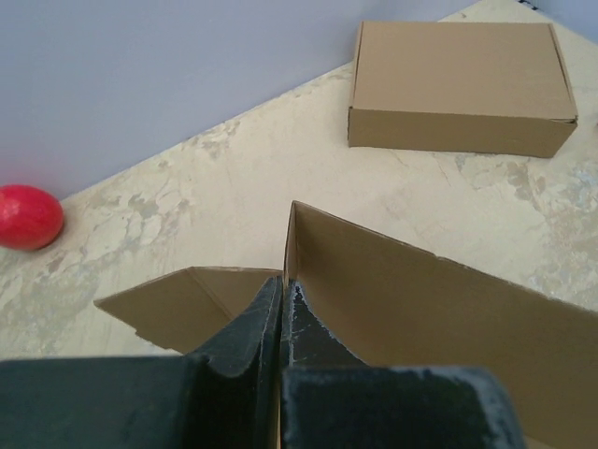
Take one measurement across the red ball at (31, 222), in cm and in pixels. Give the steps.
Actual span ≈ 7.3 cm
Endpoints: (31, 187), (31, 249)
Span in the image = 249 - 187 = 62 px
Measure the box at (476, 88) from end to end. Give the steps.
Actual span ≈ 25.9 cm
Endpoints: (353, 87), (571, 90)
Span in the image = √((571 - 353)² + (90 - 87)²) = 218 px
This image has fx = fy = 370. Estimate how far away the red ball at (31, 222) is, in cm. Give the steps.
Distance from the camera = focal length × actual span / span in the image = 370 × 7.3 / 62 = 43.6 cm
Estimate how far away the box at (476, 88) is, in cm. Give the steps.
Distance from the camera = focal length × actual span / span in the image = 370 × 25.9 / 218 = 44.0 cm
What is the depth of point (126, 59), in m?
0.407
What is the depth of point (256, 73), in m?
0.510
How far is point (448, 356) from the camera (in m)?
0.194
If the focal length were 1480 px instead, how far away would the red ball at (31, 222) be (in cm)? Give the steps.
Distance from the camera = focal length × actual span / span in the image = 1480 × 7.3 / 62 = 174.3 cm
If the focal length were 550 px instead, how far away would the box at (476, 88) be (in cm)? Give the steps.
Distance from the camera = focal length × actual span / span in the image = 550 × 25.9 / 218 = 65.3 cm
